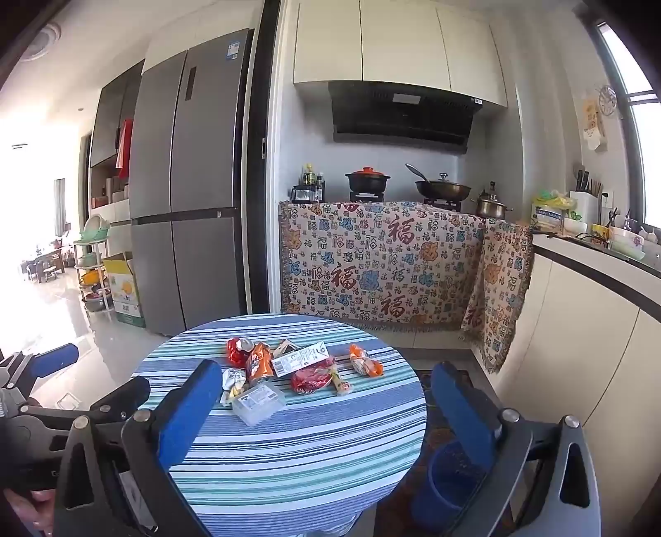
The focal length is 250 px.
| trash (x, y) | 296,364 |
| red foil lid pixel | no red foil lid visible |
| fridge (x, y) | 190,178 |
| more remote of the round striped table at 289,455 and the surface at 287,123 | the surface at 287,123 |
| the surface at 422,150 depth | 144.0 cm |
